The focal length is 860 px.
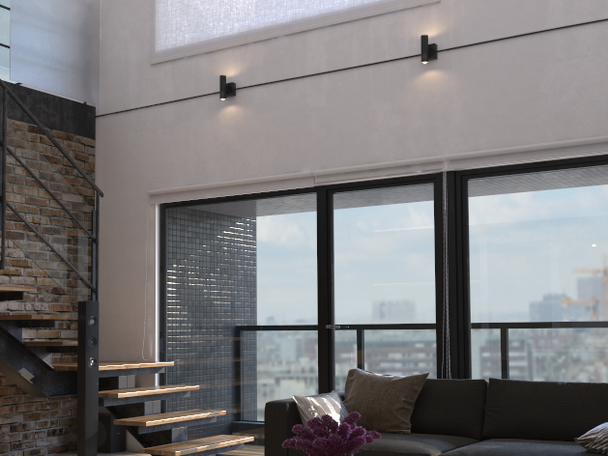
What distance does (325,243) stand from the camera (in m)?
6.29

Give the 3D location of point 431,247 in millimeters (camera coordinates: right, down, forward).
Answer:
(877, 137, 5859)

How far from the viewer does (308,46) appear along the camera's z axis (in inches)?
255

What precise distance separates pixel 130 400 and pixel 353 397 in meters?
1.88

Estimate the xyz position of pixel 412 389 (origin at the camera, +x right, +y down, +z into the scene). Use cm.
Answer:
(65, 98, 510)

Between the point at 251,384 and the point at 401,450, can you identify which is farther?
the point at 251,384

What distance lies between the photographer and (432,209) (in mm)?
5885

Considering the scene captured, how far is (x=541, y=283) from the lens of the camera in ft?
17.8

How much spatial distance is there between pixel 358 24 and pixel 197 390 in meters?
3.08

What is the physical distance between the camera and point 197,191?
22.7 ft

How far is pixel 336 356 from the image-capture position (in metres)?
6.18

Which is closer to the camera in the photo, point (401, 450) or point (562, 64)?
point (401, 450)

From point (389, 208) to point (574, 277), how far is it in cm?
141

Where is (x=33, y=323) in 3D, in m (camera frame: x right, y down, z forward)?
(-1.90, 0.67, 6.07)

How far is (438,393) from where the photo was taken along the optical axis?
5116 mm

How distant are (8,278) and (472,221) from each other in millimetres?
3589

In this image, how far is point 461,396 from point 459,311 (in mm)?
785

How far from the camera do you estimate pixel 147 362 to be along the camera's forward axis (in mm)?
6790

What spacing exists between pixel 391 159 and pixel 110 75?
9.52 feet

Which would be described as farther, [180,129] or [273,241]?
[180,129]

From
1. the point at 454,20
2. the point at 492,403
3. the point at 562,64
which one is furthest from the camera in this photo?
the point at 454,20

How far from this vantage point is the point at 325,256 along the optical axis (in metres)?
6.28

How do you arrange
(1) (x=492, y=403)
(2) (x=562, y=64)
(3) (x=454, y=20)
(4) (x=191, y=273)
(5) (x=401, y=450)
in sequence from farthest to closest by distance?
1. (4) (x=191, y=273)
2. (3) (x=454, y=20)
3. (2) (x=562, y=64)
4. (1) (x=492, y=403)
5. (5) (x=401, y=450)
